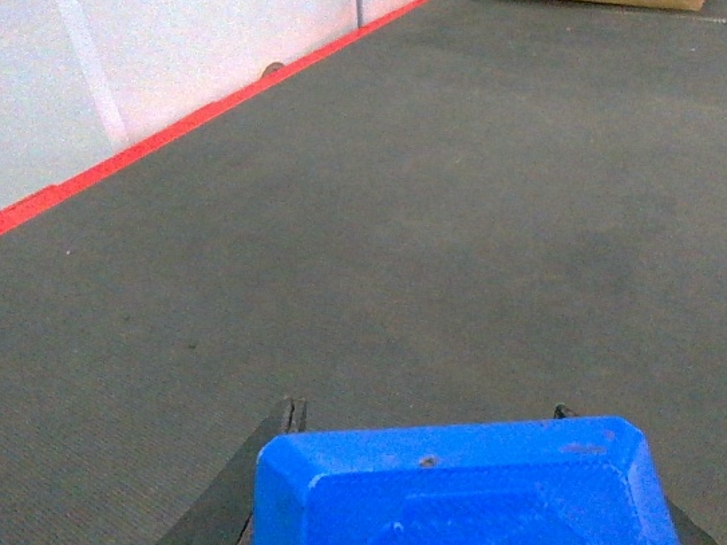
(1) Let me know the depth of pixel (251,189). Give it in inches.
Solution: 23.4 in.
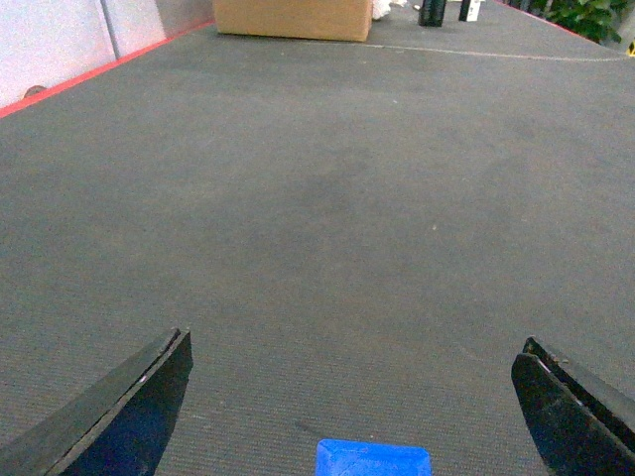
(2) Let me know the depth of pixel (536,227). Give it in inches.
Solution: 16.6 in.
